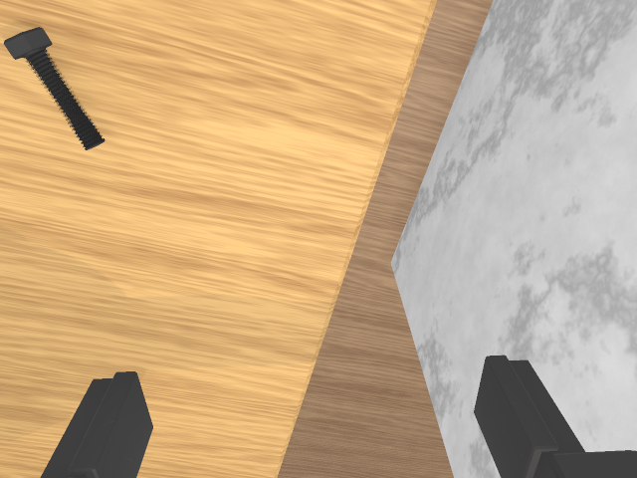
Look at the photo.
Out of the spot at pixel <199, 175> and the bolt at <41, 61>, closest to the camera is the bolt at <41, 61>.
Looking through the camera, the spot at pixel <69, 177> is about 129 mm away.
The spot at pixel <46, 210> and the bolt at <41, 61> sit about 46 mm from each other.
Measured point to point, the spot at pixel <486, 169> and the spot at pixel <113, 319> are 734 mm apart.
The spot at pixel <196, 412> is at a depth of 181 mm.
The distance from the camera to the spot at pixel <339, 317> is 1291 mm.
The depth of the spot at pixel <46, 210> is 135 mm.
